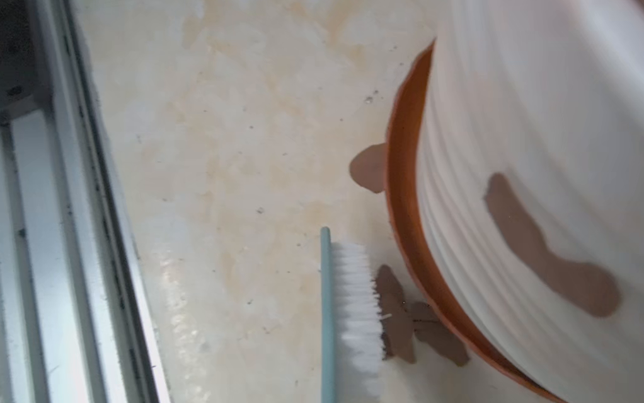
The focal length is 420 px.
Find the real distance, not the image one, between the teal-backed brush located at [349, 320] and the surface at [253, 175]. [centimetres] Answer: Between the teal-backed brush located at [349, 320] and the surface at [253, 175], the distance is 15.2 cm.
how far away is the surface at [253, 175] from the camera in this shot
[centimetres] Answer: The range from the camera to the surface at [253, 175] is 24.8 cm.
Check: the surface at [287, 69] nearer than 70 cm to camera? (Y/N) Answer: Y
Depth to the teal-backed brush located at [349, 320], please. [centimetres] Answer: Measured from the camera, the teal-backed brush located at [349, 320] is 11.0 cm away.
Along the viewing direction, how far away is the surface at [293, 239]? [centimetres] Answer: From where the picture was taken, the surface at [293, 239] is about 23.2 cm away.
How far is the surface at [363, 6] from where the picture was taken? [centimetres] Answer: The estimated depth of the surface at [363, 6] from the camera is 27.8 cm.
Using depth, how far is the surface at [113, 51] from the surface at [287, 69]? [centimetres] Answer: distance from the surface at [113, 51] to the surface at [287, 69] is roughly 12.4 cm
